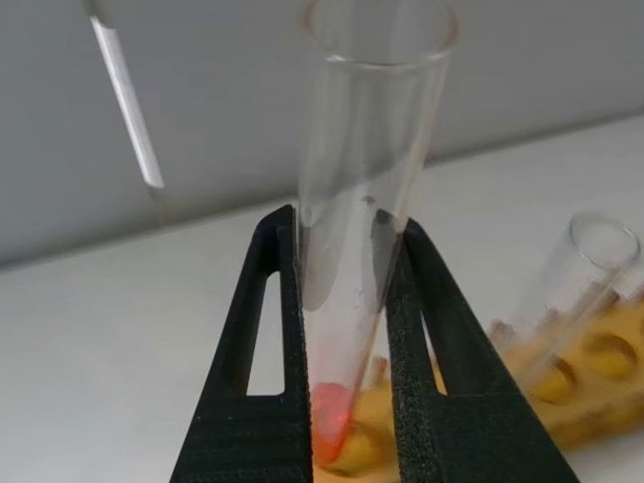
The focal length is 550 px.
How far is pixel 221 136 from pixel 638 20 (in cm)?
30.4

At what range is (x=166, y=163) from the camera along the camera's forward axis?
367 millimetres

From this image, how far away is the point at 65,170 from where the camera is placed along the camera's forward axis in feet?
1.124

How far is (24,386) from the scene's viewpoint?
323 millimetres

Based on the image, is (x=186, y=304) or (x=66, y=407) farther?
(x=186, y=304)

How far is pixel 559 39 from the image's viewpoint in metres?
0.388

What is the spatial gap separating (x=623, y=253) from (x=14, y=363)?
0.336 meters

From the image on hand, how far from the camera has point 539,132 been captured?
1.509ft

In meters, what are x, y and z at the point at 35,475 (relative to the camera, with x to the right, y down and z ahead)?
(-0.158, 0.129, 0.292)

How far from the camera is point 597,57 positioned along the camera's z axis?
0.413 metres

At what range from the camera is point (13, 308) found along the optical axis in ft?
1.171

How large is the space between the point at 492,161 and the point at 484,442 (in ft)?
1.305

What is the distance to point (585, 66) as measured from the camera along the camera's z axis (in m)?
0.416

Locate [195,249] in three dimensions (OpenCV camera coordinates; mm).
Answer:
(-90, 6, 388)

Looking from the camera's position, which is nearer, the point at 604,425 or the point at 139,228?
the point at 604,425

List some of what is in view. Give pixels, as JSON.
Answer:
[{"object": "tube", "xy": [366, 154]}]

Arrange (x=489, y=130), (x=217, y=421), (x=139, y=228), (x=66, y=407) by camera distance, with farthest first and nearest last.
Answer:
(x=489, y=130), (x=139, y=228), (x=66, y=407), (x=217, y=421)

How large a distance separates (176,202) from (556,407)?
0.916ft
